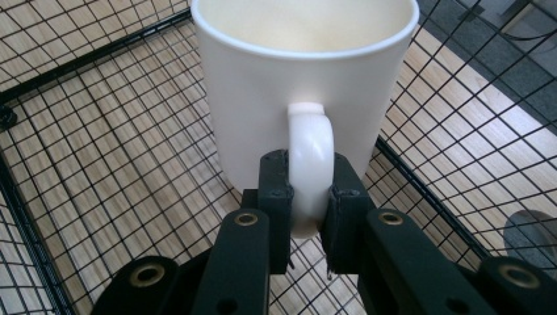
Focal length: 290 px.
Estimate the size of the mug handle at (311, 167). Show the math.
True size ≈ 4.1 cm
Endpoints: (310, 102), (313, 233)
Apparent size = sqrt((313 - 310)^2 + (233 - 102)^2) = 131 px
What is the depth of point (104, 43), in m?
0.212
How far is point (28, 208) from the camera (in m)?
0.165
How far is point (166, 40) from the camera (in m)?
0.217
